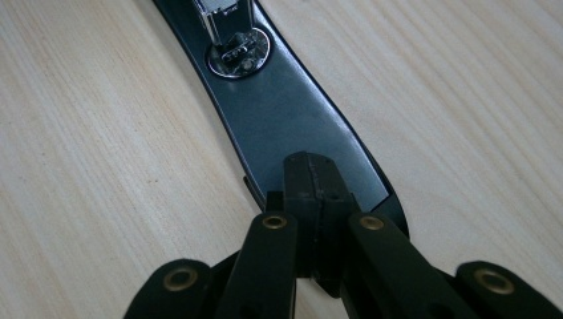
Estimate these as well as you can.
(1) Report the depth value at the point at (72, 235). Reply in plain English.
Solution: Depth: 0.125 m.
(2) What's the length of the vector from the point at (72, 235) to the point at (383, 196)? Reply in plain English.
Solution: About 0.131 m.
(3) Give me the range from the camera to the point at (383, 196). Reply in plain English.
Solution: Maybe 0.103 m.
